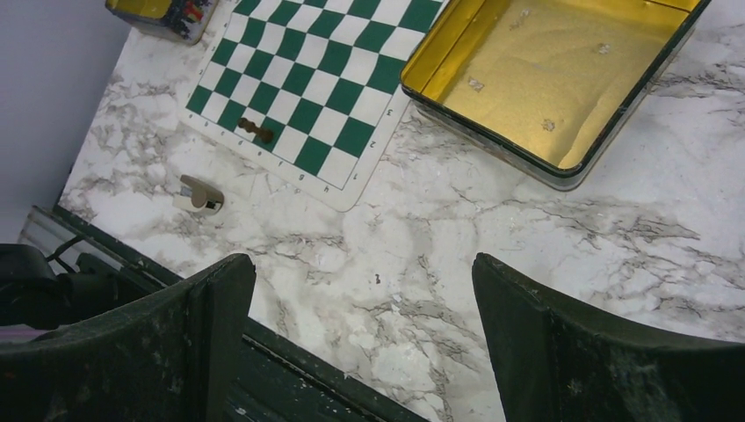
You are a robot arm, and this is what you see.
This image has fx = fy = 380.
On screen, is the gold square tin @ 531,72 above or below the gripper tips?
Above
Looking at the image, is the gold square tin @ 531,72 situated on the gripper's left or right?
Right
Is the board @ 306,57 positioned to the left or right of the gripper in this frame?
Left
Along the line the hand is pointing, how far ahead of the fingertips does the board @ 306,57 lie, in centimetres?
35.4 centimetres
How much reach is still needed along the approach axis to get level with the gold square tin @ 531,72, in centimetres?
22.9 centimetres
